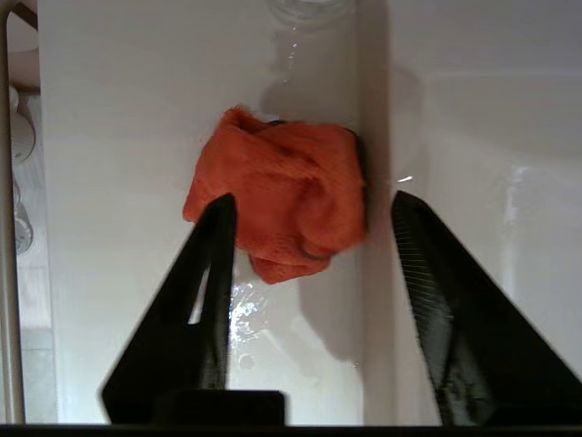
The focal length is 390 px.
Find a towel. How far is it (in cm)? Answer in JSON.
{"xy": [285, 188], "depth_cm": 23.6}
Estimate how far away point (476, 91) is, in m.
0.268
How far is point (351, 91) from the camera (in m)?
0.277
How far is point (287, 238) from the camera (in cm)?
25.0
